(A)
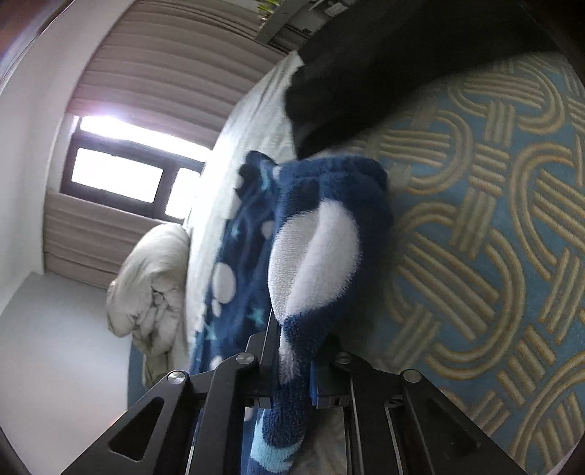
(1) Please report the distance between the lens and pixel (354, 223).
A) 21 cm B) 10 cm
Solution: B) 10 cm
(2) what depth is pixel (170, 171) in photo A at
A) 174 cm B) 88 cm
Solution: A) 174 cm
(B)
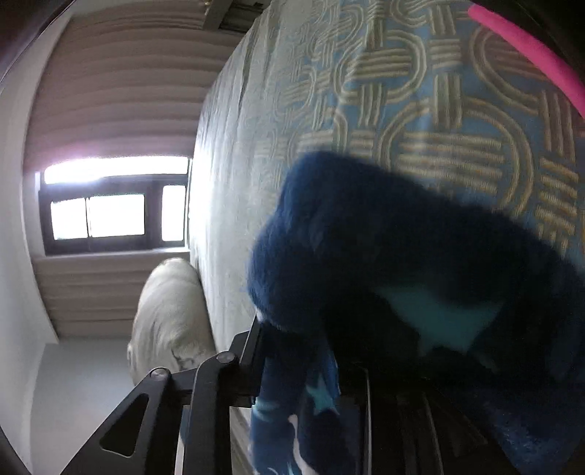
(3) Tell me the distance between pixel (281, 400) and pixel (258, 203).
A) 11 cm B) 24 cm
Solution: B) 24 cm
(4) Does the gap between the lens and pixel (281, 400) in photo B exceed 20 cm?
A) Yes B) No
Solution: B) No
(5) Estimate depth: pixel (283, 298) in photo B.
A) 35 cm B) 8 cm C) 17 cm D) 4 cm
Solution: B) 8 cm
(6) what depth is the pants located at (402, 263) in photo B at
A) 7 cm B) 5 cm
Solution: A) 7 cm
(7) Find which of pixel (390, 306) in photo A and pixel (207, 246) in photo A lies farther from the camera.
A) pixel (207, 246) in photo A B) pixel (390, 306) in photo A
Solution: A) pixel (207, 246) in photo A
